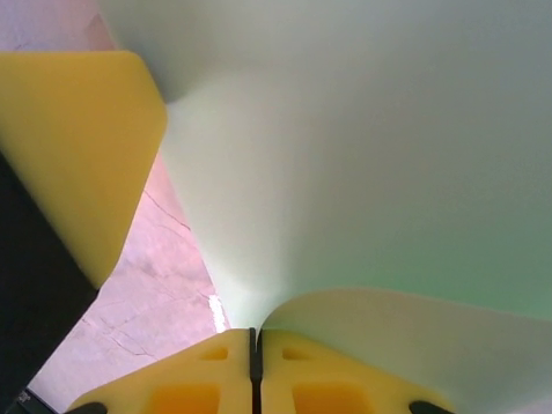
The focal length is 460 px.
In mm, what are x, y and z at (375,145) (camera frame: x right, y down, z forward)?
(15, -10, 71)

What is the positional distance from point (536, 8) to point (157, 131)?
6.1 centimetres

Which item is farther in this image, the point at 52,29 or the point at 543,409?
the point at 52,29

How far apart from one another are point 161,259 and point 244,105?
0.204 feet

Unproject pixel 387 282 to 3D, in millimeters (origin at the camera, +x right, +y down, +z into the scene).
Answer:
(20, 14, 85)

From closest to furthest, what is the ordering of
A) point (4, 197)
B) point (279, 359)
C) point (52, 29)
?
point (4, 197), point (279, 359), point (52, 29)

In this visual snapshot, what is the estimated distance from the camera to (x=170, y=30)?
81mm

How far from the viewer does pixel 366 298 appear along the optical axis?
0.09m

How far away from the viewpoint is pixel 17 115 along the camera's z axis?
55mm

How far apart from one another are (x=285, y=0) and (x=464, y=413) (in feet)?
0.26

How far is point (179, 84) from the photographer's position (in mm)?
88

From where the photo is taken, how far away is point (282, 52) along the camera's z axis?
7.1 cm

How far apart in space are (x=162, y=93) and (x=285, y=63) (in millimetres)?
32

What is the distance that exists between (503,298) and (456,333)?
1.1cm

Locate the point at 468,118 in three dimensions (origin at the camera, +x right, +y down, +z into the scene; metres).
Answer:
(0.025, -0.012, 0.061)

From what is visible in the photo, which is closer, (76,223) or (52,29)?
(76,223)

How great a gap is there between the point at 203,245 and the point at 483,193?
67 millimetres

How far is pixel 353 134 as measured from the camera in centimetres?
7.2

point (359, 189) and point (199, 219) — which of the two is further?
point (199, 219)

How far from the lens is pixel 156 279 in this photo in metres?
0.13

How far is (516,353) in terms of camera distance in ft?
0.25

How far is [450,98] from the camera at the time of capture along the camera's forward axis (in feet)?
0.20

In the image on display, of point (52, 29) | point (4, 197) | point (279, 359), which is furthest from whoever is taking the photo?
point (52, 29)
